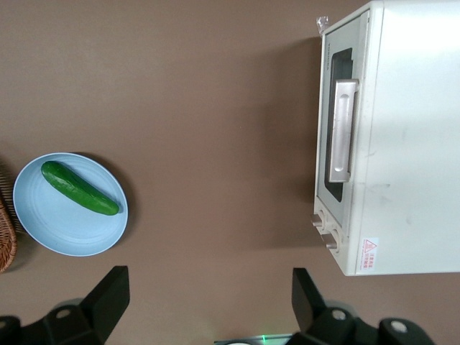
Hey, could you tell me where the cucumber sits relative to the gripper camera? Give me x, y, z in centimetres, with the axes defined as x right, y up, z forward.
(-32.6, -0.9, 52.2)
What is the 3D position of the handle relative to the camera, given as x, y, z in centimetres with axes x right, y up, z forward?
(13.9, 10.6, 33.9)
